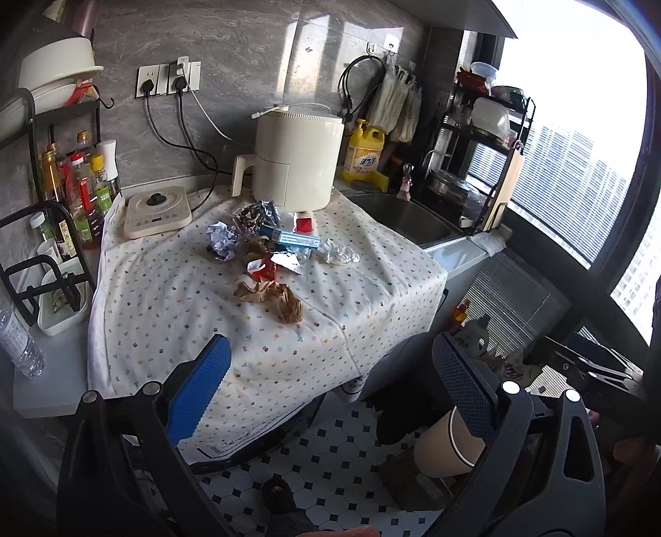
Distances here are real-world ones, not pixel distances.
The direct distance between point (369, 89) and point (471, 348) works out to 116.4 cm.
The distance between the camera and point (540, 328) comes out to 77.2 cm.
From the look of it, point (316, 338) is 36.7 cm from the camera.
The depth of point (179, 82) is 43.9 cm.
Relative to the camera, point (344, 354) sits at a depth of 44.8 cm.
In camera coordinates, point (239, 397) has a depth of 32.9 cm.
